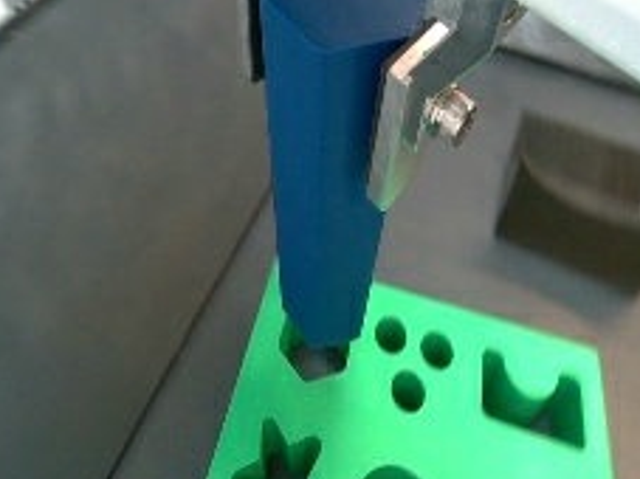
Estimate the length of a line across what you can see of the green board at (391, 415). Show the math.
True size ≈ 23.6 cm
Edge pixels: (229, 415), (604, 415)
Size in the image = 604 - 229 = 375 px
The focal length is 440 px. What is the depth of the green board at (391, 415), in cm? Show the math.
Distance = focal length · true size / size in the image = 440 · 23.6 / 375 = 27.7 cm
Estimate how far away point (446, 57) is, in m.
0.10
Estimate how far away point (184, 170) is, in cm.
37.8
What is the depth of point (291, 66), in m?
0.13
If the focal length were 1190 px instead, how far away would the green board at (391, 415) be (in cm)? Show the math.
Distance = focal length · true size / size in the image = 1190 · 23.6 / 375 = 74.9 cm
